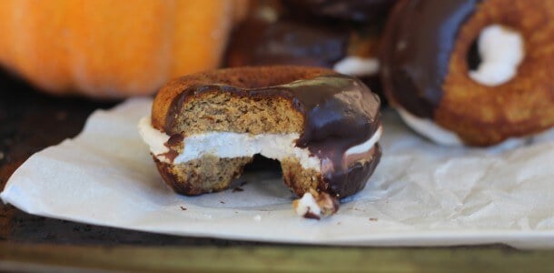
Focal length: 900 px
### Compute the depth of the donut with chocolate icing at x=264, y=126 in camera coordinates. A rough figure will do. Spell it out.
Eleven inches

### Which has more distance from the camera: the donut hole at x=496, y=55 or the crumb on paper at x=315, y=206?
The donut hole

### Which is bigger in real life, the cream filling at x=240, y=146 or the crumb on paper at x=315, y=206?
The cream filling

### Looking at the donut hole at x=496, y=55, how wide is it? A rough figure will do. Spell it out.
One inch

